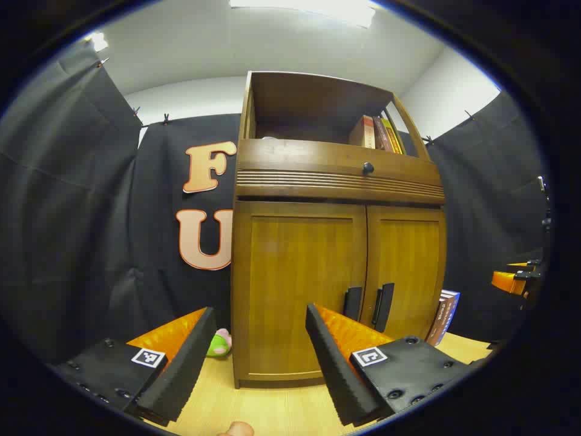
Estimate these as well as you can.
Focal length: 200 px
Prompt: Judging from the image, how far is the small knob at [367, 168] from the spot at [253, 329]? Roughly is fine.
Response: roughly 47 cm

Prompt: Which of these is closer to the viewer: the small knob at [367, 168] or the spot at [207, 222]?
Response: the small knob at [367, 168]

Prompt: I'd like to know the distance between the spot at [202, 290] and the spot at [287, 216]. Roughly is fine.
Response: roughly 76 cm

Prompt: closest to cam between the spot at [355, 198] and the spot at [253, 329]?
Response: the spot at [253, 329]

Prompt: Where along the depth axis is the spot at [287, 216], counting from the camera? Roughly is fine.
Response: roughly 39 cm

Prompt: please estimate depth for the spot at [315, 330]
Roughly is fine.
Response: roughly 11 cm

